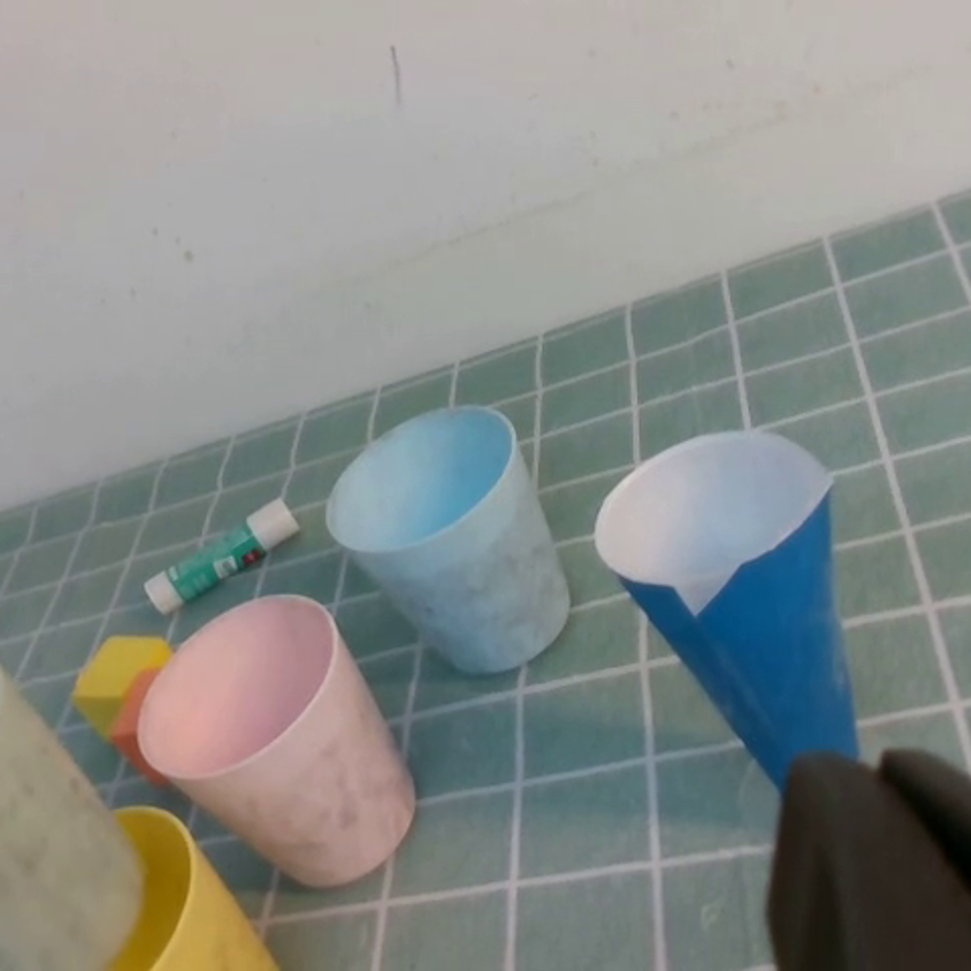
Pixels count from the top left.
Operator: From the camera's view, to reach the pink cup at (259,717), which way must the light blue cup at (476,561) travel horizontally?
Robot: left
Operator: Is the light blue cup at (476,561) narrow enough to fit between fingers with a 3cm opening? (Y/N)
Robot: N
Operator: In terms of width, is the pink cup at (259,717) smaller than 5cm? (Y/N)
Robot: N
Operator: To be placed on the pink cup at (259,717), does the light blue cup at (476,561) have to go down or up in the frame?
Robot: down
